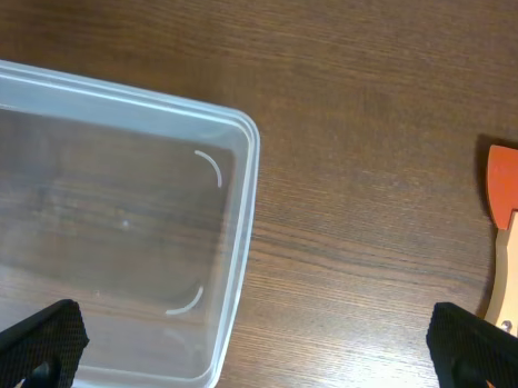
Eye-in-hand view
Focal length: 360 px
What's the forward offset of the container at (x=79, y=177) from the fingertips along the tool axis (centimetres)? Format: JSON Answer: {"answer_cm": 22.7}
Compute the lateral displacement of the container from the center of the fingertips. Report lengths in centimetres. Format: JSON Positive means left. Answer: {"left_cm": 15.8}
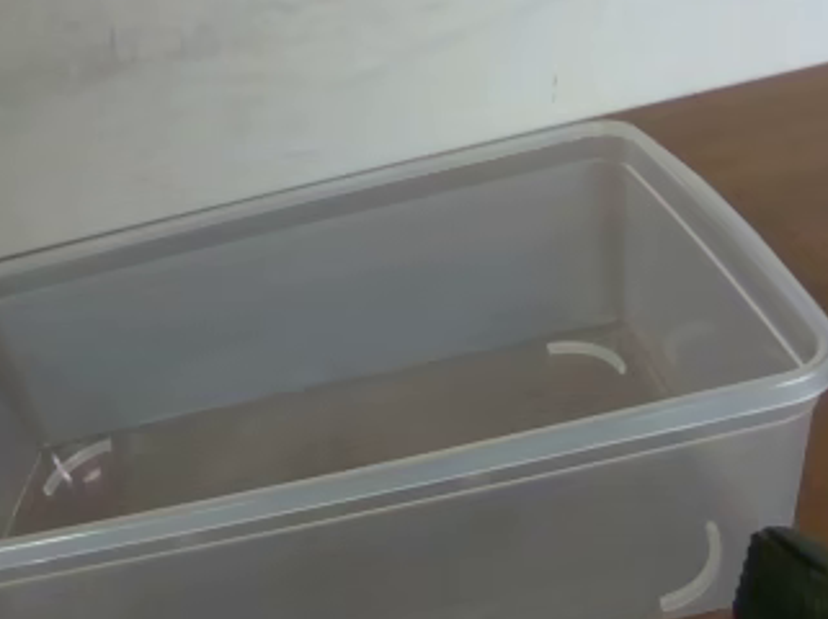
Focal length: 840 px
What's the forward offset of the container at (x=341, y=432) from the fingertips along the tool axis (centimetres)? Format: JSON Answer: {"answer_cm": 23.9}
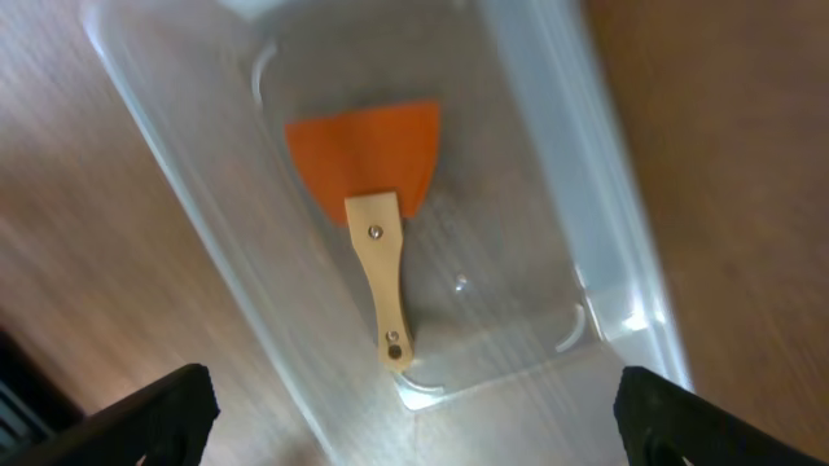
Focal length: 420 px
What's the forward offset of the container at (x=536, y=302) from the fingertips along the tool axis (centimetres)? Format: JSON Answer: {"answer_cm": 18.4}
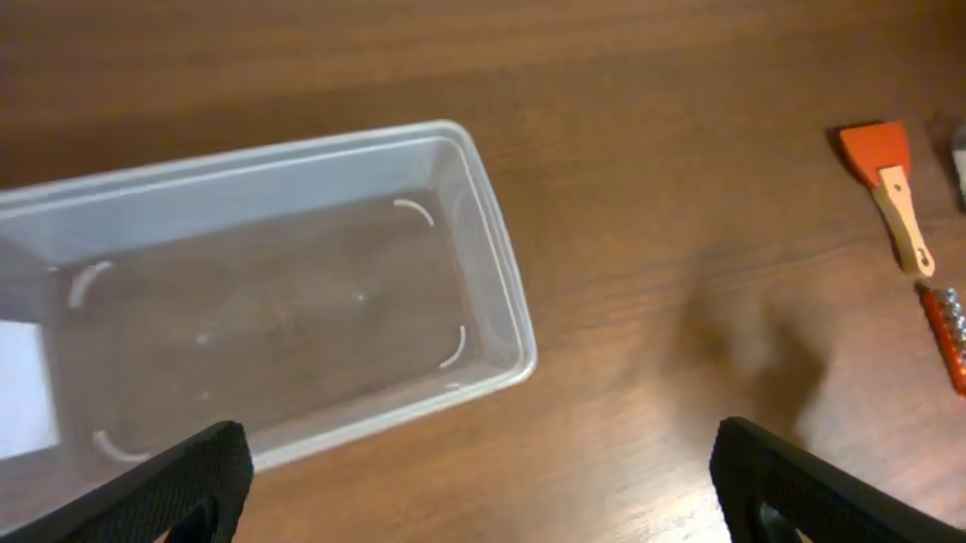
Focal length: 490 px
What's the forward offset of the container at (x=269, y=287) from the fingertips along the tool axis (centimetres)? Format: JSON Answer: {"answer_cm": 27.1}
